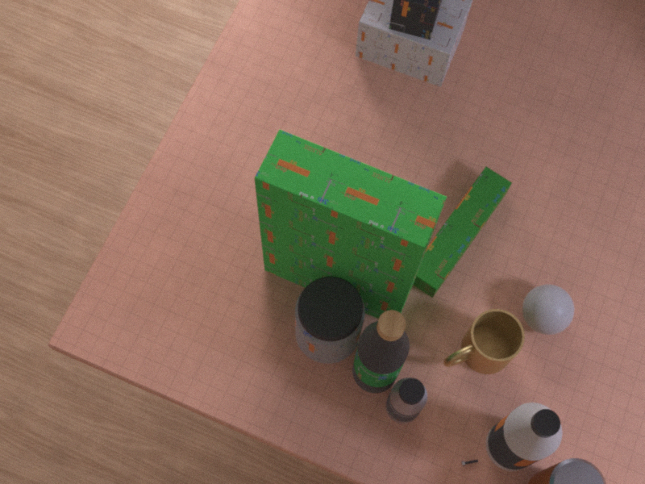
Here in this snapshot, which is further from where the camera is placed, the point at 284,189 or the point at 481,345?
the point at 481,345

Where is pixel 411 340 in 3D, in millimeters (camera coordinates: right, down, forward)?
(120, 131, 1186)

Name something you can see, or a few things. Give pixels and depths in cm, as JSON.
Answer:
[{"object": "mug", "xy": [492, 340], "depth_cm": 118.4}, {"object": "box", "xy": [460, 230], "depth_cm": 120.4}]

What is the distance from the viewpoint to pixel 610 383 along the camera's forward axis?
1172 mm

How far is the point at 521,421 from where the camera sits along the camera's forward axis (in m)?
1.005

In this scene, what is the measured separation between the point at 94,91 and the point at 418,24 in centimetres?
109.9

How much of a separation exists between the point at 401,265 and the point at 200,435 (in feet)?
3.180

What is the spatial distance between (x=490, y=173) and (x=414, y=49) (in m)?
0.210

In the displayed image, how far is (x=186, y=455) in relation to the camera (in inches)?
70.80

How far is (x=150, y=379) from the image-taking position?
115.8cm

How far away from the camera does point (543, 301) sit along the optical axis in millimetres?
1143

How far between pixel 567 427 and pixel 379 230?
42.9 centimetres

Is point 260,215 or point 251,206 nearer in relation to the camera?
point 260,215

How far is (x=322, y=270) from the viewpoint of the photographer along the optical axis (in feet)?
3.651

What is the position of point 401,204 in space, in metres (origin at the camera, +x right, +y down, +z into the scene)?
(0.083, -0.039, 0.928)

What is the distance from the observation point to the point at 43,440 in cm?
180.2

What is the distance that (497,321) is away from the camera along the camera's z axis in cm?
116.2
